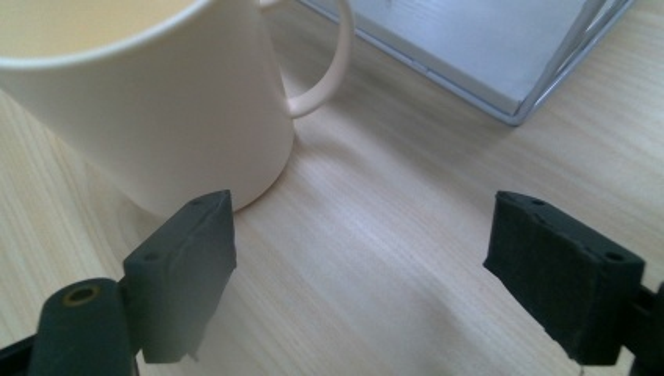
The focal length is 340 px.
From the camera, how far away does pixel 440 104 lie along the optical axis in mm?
180

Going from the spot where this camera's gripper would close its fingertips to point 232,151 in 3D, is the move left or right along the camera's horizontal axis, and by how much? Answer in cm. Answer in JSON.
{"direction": "left", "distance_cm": 4.5}

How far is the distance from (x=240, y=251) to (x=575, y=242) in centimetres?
12.0

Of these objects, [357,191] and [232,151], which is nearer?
[232,151]

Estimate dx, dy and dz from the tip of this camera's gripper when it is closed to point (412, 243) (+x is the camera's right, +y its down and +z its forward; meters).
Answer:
(0.026, 0.017, 0.032)

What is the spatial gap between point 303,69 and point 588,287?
6.79 inches

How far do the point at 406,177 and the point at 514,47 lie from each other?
0.09 m

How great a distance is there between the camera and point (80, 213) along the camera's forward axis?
6.34 inches

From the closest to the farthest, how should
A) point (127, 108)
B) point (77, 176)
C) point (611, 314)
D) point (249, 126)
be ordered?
1. point (611, 314)
2. point (127, 108)
3. point (249, 126)
4. point (77, 176)

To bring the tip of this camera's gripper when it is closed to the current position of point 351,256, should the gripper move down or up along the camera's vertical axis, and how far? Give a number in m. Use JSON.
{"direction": "down", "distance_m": 0.022}

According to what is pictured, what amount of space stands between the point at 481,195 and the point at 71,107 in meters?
0.15

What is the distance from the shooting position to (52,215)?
162 millimetres

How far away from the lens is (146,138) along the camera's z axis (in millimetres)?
101

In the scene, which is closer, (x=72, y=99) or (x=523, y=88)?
(x=72, y=99)

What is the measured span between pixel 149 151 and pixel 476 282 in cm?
12.8

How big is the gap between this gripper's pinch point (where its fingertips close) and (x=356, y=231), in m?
0.04

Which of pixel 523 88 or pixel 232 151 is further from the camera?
pixel 523 88

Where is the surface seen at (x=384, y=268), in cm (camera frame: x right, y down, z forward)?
(2.2, 3.3, 14.0)

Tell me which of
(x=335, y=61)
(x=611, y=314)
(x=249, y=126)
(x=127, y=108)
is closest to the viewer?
(x=611, y=314)

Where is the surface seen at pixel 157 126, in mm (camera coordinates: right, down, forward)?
(-50, -18, 98)

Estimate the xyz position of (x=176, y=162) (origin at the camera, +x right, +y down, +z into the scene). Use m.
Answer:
(-0.052, -0.009, 0.114)

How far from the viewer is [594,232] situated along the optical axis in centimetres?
7.3

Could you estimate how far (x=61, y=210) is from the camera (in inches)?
6.40

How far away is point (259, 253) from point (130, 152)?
0.214 ft

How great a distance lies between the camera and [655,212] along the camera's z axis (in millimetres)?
145

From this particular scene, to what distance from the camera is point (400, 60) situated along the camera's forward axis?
19.4 centimetres

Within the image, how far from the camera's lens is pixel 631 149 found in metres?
0.16
